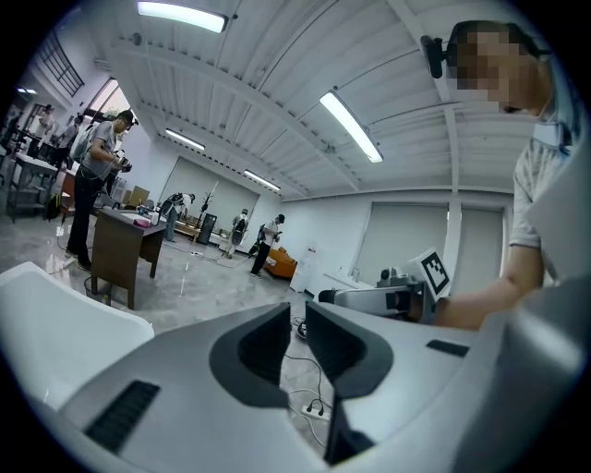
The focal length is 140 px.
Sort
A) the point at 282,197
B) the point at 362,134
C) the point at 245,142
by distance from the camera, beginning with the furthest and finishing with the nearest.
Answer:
the point at 282,197 → the point at 245,142 → the point at 362,134

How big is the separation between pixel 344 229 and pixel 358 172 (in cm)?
130.5

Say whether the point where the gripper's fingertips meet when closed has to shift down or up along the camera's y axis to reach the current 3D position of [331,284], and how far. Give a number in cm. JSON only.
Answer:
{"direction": "down", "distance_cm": 83.8}

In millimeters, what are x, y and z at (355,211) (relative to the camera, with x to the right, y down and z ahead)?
(1397, -555, 3088)

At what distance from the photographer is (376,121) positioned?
124.3 cm

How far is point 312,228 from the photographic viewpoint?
3.927m

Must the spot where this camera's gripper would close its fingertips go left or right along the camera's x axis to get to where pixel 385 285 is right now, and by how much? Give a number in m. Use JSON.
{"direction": "right", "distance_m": 0.136}

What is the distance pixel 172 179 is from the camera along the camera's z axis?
334.6 centimetres

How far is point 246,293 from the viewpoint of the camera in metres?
2.200

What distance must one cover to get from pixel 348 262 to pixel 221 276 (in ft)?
8.450

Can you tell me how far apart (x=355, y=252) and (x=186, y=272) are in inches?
124.45

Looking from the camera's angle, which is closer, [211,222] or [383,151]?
[383,151]

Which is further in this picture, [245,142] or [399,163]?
[245,142]

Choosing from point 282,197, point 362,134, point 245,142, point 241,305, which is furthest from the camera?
point 282,197

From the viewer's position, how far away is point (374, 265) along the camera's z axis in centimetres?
246.2

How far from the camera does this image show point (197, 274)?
2017mm

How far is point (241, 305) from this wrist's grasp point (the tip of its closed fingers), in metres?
2.074

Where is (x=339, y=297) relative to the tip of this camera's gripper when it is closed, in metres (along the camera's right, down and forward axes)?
(0.042, 0.019, 0.039)

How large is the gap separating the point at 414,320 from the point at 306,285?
3.472 m

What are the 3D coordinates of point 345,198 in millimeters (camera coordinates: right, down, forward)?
(1284, -952, 3434)

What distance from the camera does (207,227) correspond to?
4.214m

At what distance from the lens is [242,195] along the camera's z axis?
439.0cm

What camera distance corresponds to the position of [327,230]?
3514 mm

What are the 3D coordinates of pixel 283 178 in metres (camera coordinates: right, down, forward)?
(-0.361, -1.642, 3.897)

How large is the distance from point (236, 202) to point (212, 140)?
2042 millimetres

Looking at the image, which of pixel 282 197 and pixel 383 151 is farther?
pixel 282 197

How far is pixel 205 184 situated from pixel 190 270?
3063 mm
